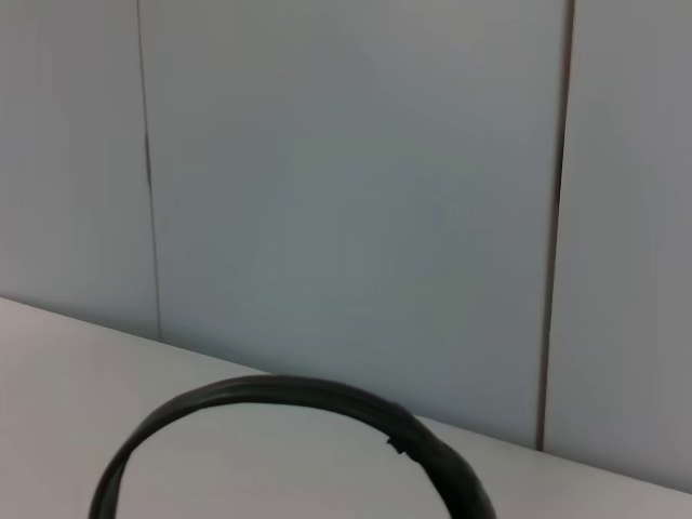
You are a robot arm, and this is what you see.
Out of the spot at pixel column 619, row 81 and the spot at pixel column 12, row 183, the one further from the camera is the spot at pixel column 12, row 183.
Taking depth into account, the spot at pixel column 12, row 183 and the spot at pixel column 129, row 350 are 0.27 m apart.
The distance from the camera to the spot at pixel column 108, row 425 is 0.48 m.
